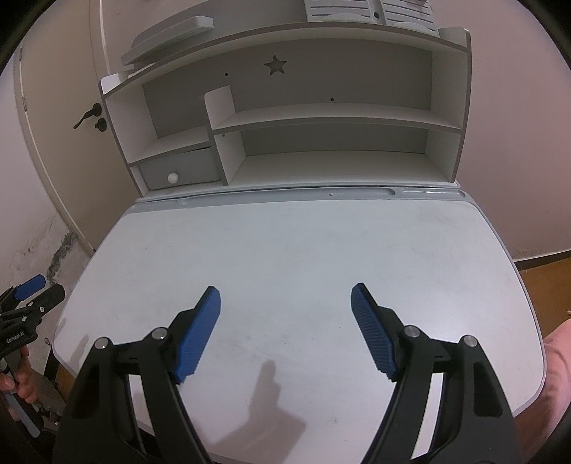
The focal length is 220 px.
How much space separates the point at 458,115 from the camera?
0.278m

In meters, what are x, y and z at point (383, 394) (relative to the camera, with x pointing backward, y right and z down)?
(-0.142, 0.085, 0.143)

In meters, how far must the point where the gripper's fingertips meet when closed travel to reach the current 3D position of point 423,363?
0.088

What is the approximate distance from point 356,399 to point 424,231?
0.807ft

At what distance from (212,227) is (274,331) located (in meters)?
0.203

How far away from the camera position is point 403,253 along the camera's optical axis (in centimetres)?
25.5

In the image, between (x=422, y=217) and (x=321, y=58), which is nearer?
(x=422, y=217)

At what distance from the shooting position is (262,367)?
18.0cm

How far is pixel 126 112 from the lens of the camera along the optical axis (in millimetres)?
361

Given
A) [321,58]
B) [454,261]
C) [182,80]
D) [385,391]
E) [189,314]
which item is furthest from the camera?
[182,80]

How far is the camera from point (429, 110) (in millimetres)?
379

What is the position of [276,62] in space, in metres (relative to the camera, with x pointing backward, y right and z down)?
(-0.364, -0.025, -0.367)

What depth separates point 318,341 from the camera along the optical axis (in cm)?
19.4

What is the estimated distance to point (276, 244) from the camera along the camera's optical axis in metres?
0.295

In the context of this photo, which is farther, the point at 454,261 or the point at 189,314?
the point at 454,261

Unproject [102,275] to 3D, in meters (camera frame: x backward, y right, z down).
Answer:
(-0.285, -0.334, 0.073)

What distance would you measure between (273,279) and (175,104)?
50.1 centimetres

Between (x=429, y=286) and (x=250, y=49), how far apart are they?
538 mm

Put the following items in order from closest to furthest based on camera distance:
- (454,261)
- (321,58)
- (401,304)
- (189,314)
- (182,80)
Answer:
(189,314) → (401,304) → (454,261) → (321,58) → (182,80)

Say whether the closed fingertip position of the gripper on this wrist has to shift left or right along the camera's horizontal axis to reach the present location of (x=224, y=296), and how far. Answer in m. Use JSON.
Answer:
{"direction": "left", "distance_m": 0.075}

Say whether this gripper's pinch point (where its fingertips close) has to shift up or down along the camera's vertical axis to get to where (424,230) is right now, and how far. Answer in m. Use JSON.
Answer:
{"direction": "up", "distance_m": 0.042}

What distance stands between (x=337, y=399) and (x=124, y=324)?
27.3cm

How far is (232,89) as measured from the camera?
412 mm

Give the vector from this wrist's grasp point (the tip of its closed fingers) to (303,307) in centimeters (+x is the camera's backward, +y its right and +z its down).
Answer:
(-9.4, 1.6, 4.1)

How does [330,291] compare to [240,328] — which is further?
[330,291]

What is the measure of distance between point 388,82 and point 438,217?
0.317 meters

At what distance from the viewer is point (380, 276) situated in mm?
238
